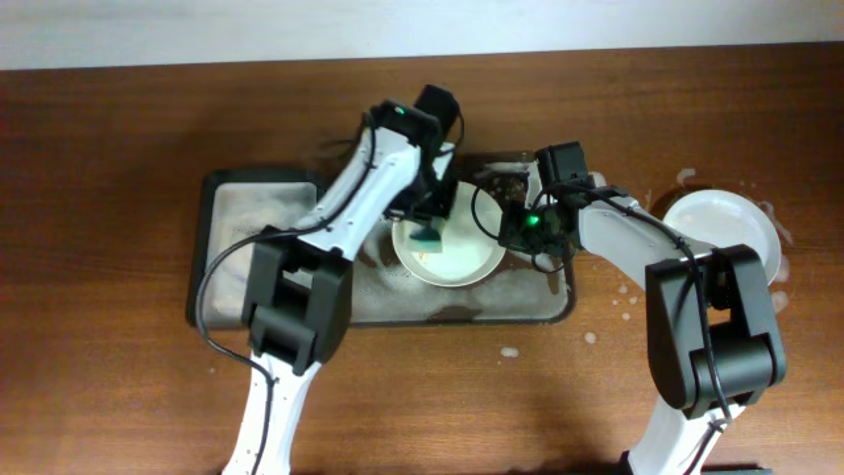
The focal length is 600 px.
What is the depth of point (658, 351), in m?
0.524
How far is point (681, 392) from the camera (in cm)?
49.8
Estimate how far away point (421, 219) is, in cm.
84.7
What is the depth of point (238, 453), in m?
0.650
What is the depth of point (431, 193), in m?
0.813
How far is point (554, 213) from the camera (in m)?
0.721
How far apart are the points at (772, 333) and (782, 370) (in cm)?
3.2
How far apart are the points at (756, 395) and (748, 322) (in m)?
0.068
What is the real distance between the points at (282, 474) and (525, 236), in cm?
44.3
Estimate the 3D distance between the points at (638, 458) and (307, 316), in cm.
40.4
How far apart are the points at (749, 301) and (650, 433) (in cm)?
20.7
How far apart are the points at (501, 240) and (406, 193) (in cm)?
16.1
